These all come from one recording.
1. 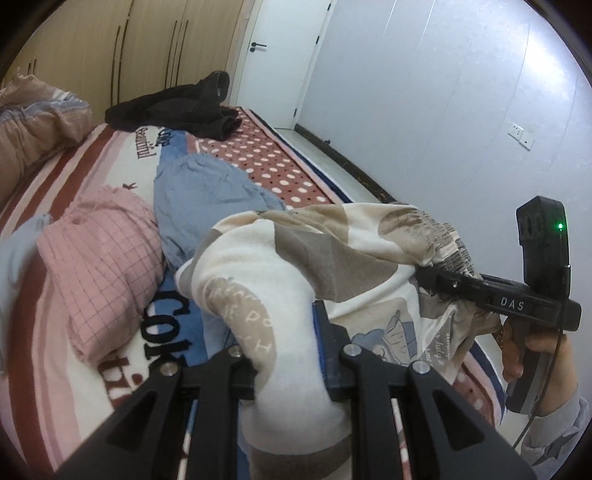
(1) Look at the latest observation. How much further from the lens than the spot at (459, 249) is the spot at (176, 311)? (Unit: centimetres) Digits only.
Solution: 5.8
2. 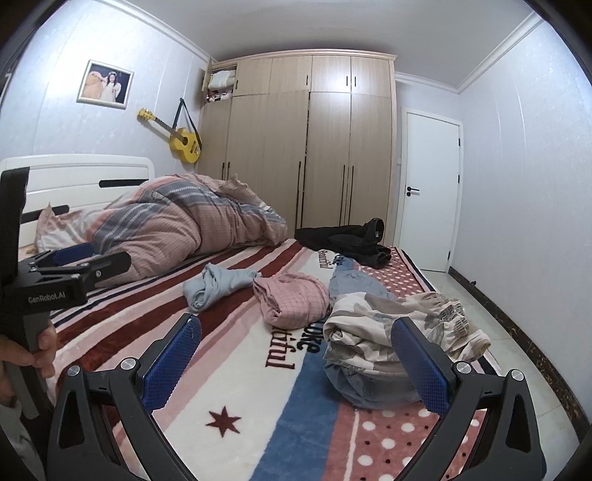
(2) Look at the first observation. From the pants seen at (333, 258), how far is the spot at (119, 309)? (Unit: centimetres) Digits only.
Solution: 21.3
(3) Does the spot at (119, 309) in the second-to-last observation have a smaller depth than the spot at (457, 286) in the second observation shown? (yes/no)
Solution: Yes
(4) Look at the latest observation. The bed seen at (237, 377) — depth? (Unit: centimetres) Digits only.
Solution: 34.3
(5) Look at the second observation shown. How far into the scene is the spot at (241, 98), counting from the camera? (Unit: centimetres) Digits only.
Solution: 203.9
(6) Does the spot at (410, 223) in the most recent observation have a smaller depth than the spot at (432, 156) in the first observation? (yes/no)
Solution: No
